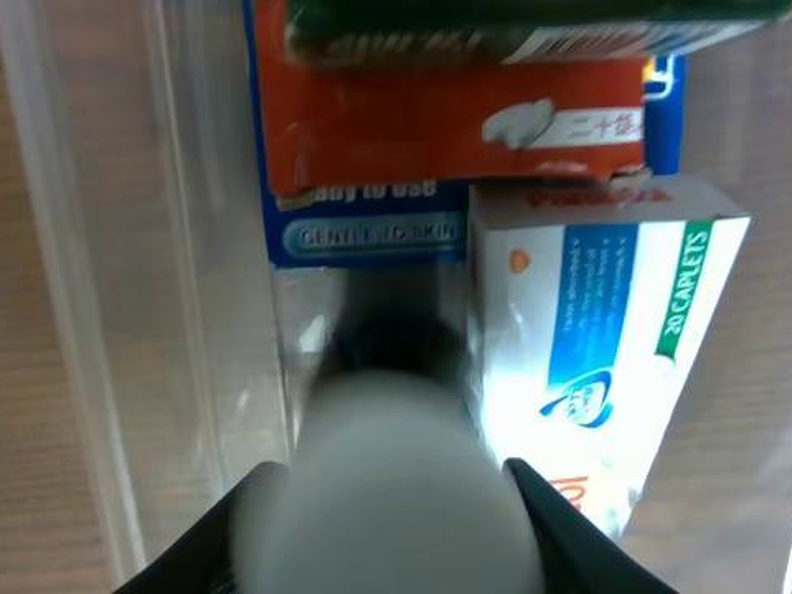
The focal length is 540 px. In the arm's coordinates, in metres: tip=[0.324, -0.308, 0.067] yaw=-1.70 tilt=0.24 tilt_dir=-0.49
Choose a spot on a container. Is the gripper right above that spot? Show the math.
Container: pixel (195, 329)
Where the gripper would land: (358, 349)
Offset right in the picture ≈ -0.050 m
Offset up in the picture ≈ 0.008 m
Picture right, in the arm's axes = (cos(yaw), sin(yaw)) = (cos(-1.70), sin(-1.70)) = (-0.129, -0.992)
Picture up, in the arm's axes = (-sin(yaw), cos(yaw)) = (0.992, -0.129)
Move = offset right × picture right + offset up × picture up = -0.050 × (-0.129, -0.992) + 0.008 × (0.992, -0.129) = (0.014, 0.049) m
New position = tip + move = (0.324, -0.308) + (0.014, 0.049) = (0.338, -0.259) m
Distance to move = √(0.014² + 0.049²) = 0.051 m
Lined up (within 0.02 m)? 0.051 ≥ 0.02, so no
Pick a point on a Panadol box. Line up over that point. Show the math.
Panadol box: pixel (601, 261)
Where the gripper would land: (358, 349)
Offset right in the picture ≈ 0.041 m
Offset up in the picture ≈ 0.039 m
Picture right, in the arm's axes = (cos(yaw), sin(yaw)) = (cos(-1.70), sin(-1.70)) = (-0.129, -0.992)
Picture up, in the arm's axes = (-sin(yaw), cos(yaw)) = (0.992, -0.129)
Move = offset right × picture right + offset up × picture up = 0.041 × (-0.129, -0.992) + 0.039 × (0.992, -0.129) = (0.033, -0.046) m
New position = tip + move = (0.324, -0.308) + (0.033, -0.046) = (0.357, -0.354) m
Distance to move = √(0.033² + (-0.046)²) = 0.057 m
Lined up already (within 0.02 m)? 0.057 ≥ 0.02, so no
